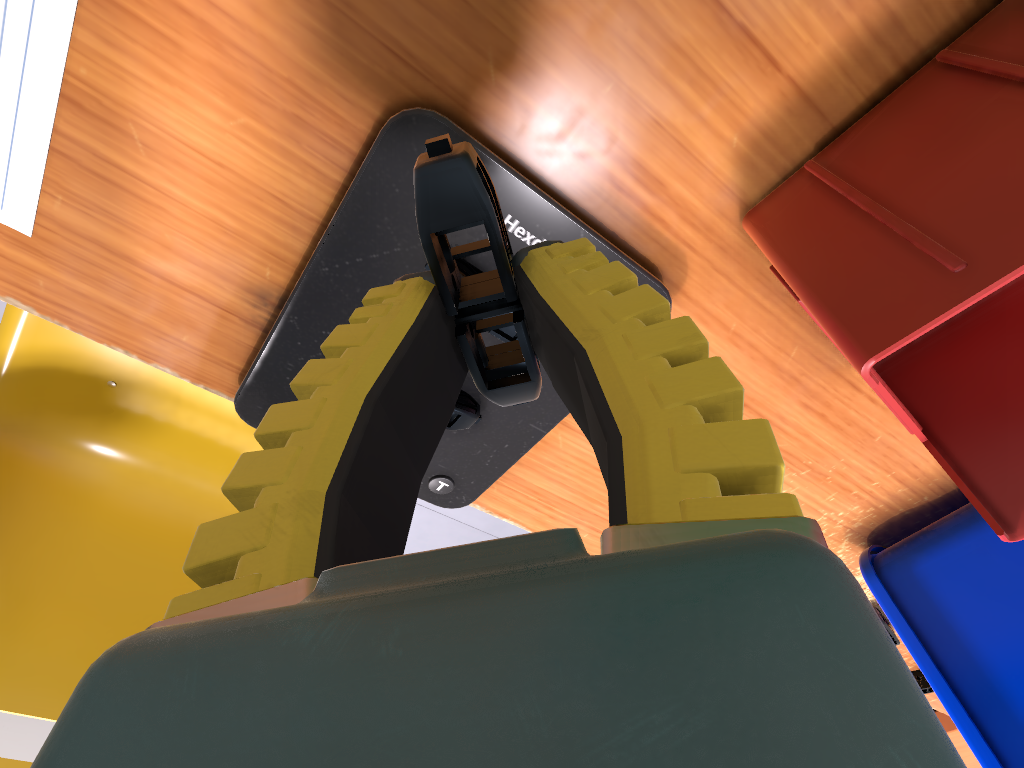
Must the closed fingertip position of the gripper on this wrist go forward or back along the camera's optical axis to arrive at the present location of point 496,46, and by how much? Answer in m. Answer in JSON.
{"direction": "forward", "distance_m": 0.081}

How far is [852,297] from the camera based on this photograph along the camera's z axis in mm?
188

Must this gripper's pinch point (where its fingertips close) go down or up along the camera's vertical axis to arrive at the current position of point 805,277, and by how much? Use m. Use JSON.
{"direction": "up", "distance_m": 0.024}

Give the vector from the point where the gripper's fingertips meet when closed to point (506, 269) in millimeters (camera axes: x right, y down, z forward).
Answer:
(4, -8, -17)

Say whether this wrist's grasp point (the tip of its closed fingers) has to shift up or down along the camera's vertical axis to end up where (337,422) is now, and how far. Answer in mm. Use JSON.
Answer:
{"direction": "down", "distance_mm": 25}

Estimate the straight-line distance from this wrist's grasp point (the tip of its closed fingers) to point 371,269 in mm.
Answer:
144

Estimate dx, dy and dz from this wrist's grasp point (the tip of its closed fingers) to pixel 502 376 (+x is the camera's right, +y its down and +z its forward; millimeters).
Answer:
(3, 16, 9)

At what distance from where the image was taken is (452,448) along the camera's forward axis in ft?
1.13

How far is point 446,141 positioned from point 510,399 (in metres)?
0.07

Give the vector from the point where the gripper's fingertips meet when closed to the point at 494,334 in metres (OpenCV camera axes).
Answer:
(-0.003, -0.007, 0.126)

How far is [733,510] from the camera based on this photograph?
62 mm

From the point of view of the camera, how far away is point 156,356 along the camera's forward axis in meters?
0.32

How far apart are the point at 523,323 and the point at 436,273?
2.4cm

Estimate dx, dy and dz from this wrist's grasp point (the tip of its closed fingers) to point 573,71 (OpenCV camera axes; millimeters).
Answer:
(32, -115, 87)

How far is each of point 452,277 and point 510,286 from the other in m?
0.02

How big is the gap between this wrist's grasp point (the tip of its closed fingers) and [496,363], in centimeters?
1.6

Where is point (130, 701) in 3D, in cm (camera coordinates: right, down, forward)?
(-3.6, 3.0, 5.0)

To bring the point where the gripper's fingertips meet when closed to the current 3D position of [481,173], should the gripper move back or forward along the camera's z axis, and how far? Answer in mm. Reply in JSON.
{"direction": "back", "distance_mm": 20}

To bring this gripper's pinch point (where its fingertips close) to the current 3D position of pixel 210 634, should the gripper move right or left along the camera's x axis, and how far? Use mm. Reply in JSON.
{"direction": "left", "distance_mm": 25}

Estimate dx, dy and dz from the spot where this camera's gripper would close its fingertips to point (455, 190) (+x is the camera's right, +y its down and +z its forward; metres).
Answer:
(-0.007, -0.023, -0.025)
